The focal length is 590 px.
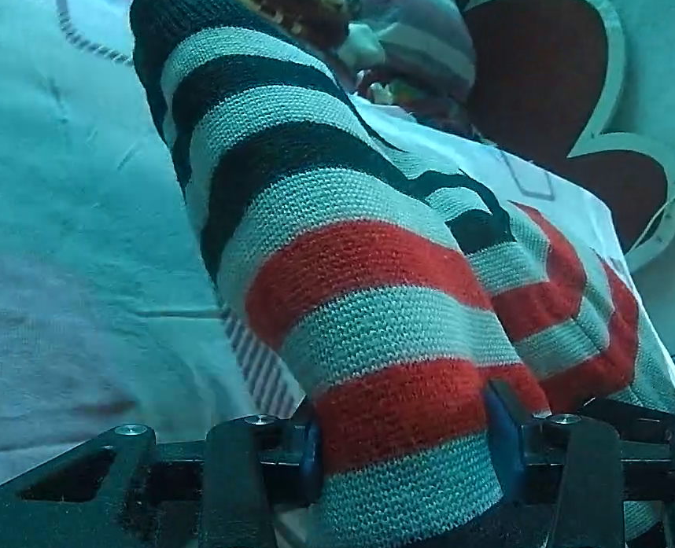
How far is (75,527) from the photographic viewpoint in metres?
0.070

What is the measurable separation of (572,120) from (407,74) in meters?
0.541

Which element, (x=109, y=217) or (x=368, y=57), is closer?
(x=109, y=217)

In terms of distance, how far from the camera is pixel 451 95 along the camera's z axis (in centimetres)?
160.0

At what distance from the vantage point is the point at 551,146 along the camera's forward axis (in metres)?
1.655

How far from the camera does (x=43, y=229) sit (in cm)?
22.3

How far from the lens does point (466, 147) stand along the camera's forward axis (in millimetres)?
670

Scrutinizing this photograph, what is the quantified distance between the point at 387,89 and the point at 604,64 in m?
0.696

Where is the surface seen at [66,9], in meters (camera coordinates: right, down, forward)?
(-0.166, -0.153, 0.297)

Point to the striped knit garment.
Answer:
[333, 213]

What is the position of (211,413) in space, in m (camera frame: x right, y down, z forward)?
(-0.056, 0.060, 0.248)

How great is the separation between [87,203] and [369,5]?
4.379 feet

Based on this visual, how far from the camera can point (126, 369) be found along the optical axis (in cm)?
22.5

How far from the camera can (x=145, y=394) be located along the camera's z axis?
226 mm

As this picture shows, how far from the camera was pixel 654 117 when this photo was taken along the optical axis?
1.460 meters

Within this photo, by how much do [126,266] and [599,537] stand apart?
8.88 inches

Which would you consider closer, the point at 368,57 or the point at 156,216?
the point at 156,216
